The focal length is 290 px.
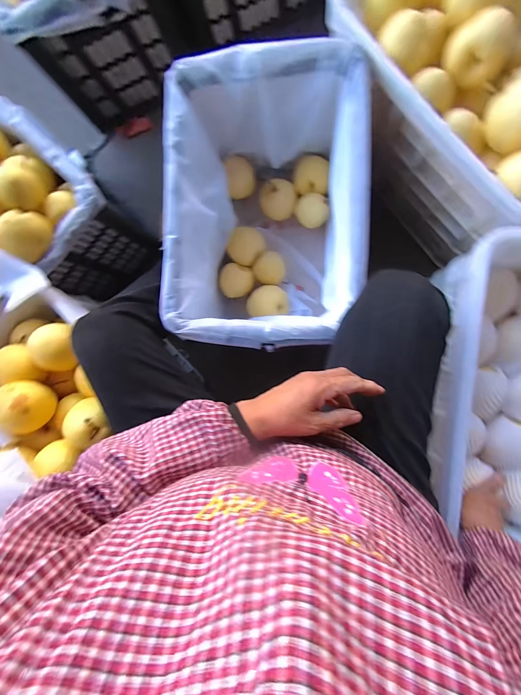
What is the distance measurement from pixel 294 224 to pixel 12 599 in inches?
30.18

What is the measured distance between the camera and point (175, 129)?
1.721ft

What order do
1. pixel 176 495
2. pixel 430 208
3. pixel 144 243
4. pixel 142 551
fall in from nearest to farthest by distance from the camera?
pixel 142 551 < pixel 176 495 < pixel 430 208 < pixel 144 243

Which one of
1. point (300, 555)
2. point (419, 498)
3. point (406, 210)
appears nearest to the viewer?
point (300, 555)

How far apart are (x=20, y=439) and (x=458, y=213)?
0.89 m

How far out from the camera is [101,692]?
0.12 m

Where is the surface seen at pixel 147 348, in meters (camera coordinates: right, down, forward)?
(-0.171, 0.001, 0.437)

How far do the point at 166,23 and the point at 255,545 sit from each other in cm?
102.0

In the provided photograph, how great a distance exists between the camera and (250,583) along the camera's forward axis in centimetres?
13.6

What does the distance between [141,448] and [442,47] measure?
0.73 m

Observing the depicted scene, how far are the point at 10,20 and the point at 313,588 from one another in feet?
3.44

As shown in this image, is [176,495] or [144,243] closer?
[176,495]

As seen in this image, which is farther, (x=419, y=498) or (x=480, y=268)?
(x=480, y=268)

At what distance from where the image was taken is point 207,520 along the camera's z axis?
0.611 ft

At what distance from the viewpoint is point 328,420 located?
1.044 feet

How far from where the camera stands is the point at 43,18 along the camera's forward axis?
58.7 centimetres

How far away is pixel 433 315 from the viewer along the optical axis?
38.3 centimetres

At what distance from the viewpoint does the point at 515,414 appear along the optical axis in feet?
1.77

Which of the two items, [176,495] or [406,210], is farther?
[406,210]

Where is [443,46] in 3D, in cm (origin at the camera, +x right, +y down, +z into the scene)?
(29.4, -48.1, 46.1)

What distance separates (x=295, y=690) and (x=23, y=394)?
0.56 m

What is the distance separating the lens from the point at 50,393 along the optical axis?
0.53 meters

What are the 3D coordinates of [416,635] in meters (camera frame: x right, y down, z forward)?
(0.067, 0.125, 0.125)
